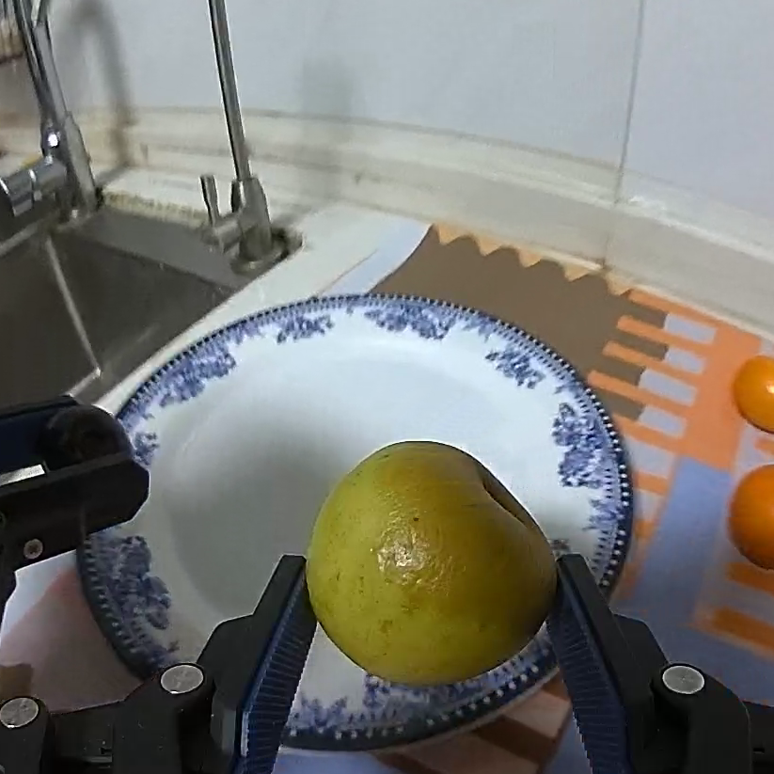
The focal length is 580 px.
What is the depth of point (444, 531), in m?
0.099
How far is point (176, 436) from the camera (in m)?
0.235
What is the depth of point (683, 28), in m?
0.234
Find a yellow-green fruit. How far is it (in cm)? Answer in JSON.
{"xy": [430, 573], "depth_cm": 9.7}
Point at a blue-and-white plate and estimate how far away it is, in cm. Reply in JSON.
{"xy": [246, 429], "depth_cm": 24.2}
